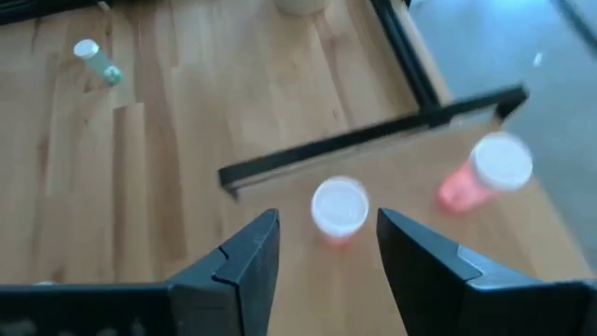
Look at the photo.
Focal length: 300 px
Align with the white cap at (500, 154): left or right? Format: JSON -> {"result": "right"}
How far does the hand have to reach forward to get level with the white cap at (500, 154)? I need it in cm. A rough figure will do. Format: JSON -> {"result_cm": 4}
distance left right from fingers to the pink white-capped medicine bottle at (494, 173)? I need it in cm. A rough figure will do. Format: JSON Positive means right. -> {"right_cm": 8}
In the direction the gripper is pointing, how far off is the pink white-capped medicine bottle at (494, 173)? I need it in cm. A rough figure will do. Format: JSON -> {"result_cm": 4}
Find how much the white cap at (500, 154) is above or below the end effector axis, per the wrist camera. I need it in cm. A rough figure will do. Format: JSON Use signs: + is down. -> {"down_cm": -1}
